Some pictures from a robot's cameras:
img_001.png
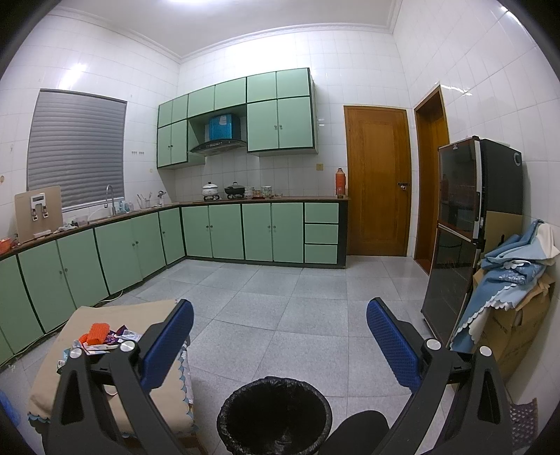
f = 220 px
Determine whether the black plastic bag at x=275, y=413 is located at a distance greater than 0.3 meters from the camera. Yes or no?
yes
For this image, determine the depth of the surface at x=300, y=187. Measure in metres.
roughly 2.81 meters
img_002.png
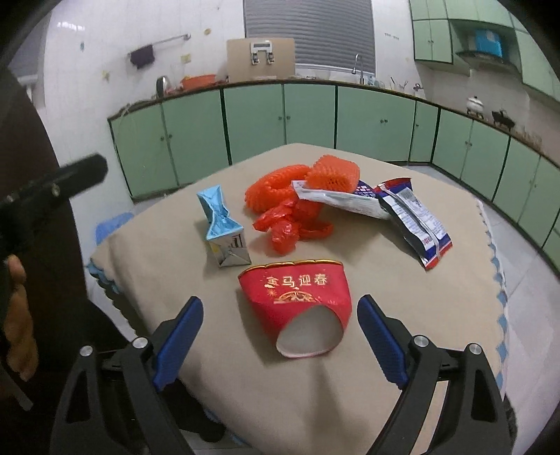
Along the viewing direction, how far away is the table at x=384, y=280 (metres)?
roughly 0.20 meters
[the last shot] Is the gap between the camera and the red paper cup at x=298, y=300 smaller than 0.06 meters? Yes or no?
no
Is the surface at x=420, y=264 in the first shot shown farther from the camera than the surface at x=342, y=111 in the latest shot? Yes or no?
yes
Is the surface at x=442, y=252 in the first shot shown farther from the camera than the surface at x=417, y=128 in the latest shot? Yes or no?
no
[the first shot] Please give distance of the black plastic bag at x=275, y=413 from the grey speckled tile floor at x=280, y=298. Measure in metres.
roughly 1.23 meters
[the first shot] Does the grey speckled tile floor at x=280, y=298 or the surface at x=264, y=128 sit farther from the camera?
the surface at x=264, y=128
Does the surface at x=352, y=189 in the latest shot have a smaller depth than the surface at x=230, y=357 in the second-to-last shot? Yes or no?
yes
